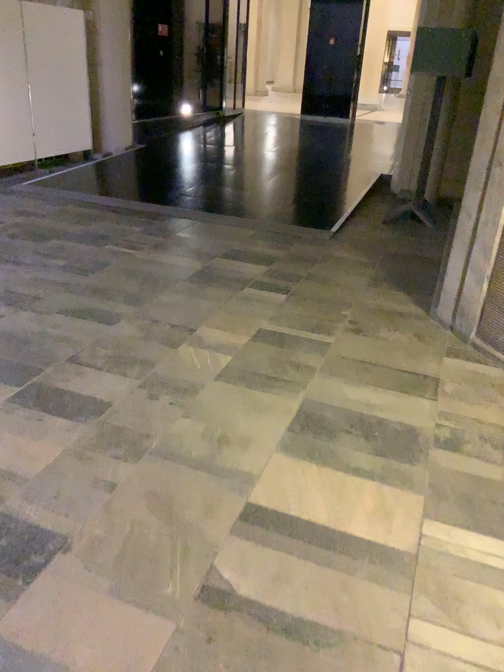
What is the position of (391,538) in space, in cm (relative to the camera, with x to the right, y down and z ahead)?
(47, 71, 189)

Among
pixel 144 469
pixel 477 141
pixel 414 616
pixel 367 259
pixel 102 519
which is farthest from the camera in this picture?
pixel 367 259

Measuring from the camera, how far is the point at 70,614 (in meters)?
1.55

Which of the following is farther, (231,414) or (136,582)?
(231,414)

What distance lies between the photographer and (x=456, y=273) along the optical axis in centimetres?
333

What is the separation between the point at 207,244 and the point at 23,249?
1.49 m

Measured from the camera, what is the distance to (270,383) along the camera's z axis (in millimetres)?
2771

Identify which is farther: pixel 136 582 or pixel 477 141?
pixel 477 141

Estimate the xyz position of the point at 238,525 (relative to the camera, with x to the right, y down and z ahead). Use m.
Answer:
(-0.04, 0.67, 1.90)

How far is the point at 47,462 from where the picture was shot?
2.14m

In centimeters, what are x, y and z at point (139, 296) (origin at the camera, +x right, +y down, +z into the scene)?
(-73, -21, 365)

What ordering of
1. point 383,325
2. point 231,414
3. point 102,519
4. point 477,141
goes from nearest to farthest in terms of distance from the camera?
point 102,519 → point 231,414 → point 477,141 → point 383,325

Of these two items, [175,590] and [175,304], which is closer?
[175,590]

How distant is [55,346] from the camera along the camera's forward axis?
2.96 meters

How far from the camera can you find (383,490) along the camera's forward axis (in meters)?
2.10

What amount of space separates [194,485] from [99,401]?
71 centimetres

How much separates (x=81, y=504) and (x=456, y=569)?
1.27 m

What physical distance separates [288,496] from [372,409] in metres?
0.75

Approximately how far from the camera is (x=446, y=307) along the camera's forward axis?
341 centimetres

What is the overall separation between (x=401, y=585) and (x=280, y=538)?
15.8 inches

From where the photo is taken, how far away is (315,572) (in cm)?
175

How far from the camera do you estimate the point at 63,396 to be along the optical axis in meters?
2.55

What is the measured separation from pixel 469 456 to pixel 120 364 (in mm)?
1694
